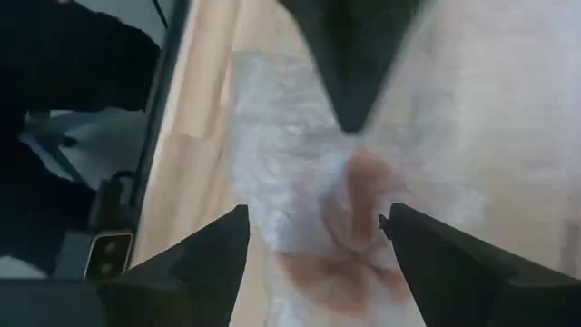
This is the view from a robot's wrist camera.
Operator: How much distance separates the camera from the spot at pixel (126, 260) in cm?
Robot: About 26.4 centimetres
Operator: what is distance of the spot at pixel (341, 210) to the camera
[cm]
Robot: About 26.4 centimetres
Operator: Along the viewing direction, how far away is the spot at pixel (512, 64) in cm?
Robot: About 26.7 centimetres
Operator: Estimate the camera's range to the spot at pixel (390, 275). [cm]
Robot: About 25.2 centimetres
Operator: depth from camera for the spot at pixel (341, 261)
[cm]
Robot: About 25.7 centimetres
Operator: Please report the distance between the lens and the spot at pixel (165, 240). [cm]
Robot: About 27.3 centimetres
